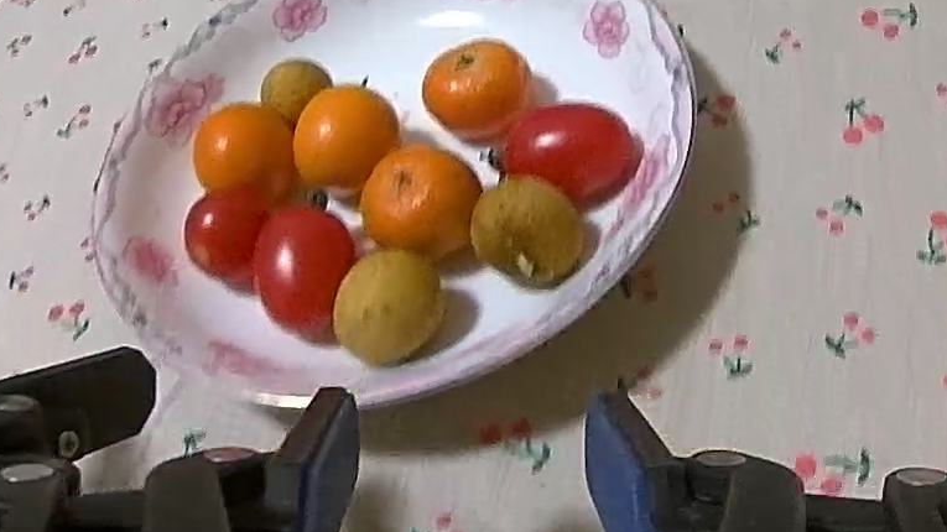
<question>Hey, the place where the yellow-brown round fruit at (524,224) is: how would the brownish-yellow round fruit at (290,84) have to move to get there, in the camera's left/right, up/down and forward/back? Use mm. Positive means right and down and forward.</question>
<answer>(+73, +45, -61)</answer>
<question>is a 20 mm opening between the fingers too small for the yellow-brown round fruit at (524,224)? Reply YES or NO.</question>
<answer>YES</answer>
